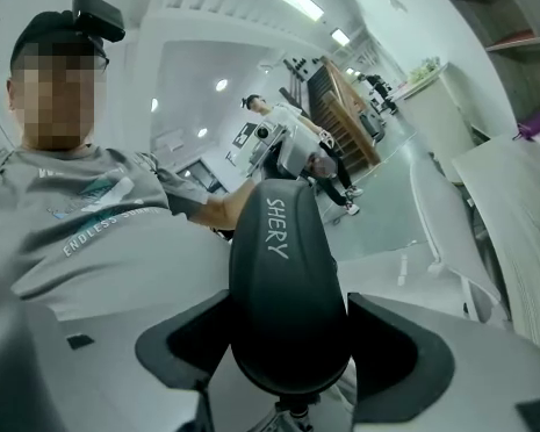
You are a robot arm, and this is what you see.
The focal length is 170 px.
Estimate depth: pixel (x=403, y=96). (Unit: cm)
around 78.4 cm
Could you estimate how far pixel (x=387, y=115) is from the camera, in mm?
around 3335 mm
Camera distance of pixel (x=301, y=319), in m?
around 0.085 m
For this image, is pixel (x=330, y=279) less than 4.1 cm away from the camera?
nope
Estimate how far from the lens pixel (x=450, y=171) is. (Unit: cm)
around 87.4 cm
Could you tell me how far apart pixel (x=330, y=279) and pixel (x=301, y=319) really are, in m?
around 0.029 m
